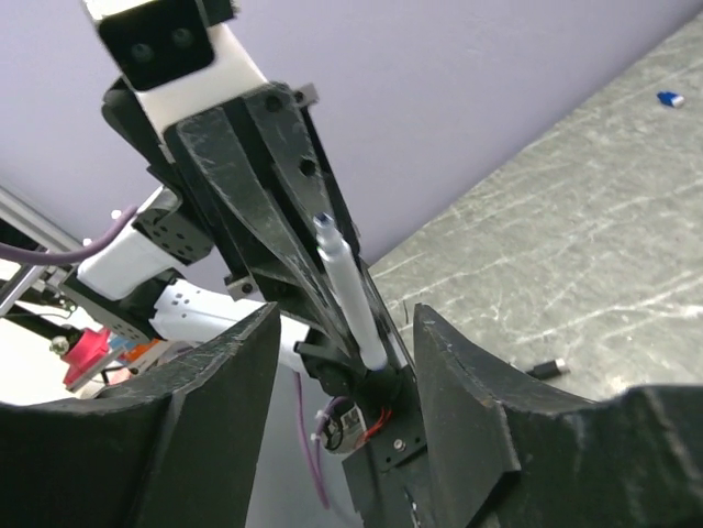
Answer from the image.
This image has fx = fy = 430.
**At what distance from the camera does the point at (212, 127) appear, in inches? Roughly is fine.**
~7 in

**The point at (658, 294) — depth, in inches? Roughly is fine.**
~17 in

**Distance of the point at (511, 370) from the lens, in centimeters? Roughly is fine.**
~9 cm

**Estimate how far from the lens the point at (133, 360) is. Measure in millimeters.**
~1020 mm

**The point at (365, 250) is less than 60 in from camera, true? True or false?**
true

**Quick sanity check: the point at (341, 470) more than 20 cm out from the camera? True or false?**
true

